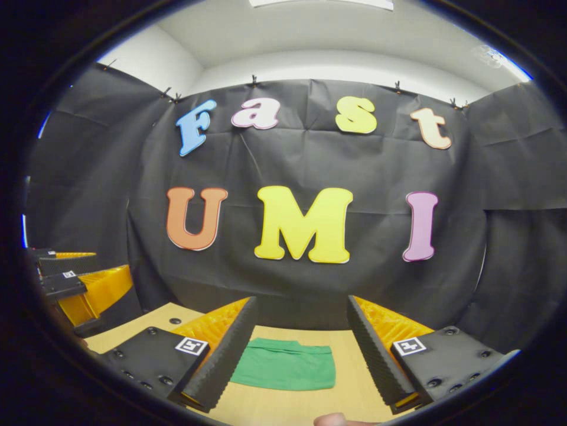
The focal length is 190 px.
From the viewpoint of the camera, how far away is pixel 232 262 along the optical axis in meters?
0.692

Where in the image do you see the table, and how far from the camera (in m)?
(158, 316), 0.567 m

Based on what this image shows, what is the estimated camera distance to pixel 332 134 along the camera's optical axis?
735 mm

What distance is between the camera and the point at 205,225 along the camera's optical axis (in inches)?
28.62

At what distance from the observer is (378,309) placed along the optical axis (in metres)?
0.101

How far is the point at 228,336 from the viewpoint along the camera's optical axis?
0.258 ft

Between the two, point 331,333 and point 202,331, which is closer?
point 202,331

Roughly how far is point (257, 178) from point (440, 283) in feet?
3.029

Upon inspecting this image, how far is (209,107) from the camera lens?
33.80 inches

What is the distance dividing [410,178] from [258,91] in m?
0.917

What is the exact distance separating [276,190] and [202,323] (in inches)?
25.73

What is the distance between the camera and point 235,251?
697mm

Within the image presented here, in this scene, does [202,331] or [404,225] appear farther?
[404,225]

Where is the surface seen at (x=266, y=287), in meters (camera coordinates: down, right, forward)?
(0.317, -0.071, 0.663)

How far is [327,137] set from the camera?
2.416 ft

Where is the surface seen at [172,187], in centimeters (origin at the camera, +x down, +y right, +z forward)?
(-14.2, -54.0, 79.0)

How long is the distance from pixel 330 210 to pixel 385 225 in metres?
0.218

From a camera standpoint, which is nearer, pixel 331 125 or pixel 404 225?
pixel 404 225
